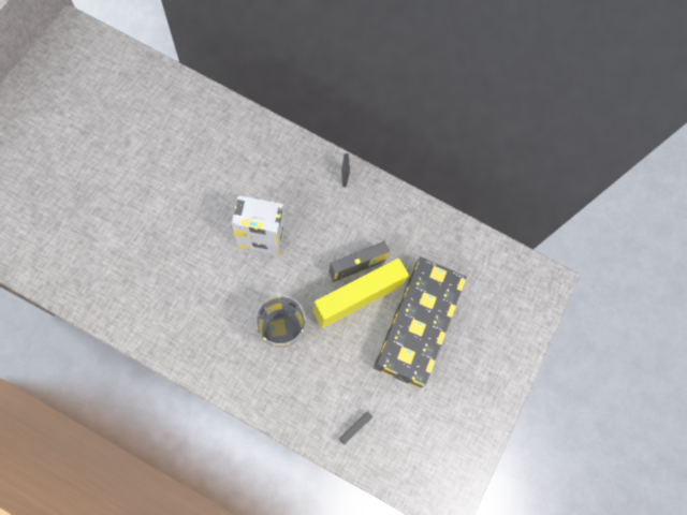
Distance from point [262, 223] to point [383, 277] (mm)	220 mm
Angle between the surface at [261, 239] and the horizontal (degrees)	90°
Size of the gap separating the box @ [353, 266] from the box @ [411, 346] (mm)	52 mm
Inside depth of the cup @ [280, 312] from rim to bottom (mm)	101 mm
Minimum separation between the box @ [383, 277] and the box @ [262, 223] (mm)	121 mm
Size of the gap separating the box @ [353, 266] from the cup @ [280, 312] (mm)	90 mm
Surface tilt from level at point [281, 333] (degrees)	0°
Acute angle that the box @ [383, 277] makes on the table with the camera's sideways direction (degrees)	29°
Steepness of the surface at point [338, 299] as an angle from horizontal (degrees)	0°
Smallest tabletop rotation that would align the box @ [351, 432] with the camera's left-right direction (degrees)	43°
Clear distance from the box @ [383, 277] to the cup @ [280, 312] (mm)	26 mm
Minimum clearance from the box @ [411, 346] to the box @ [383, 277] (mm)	8 mm
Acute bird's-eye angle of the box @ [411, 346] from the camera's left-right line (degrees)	67°
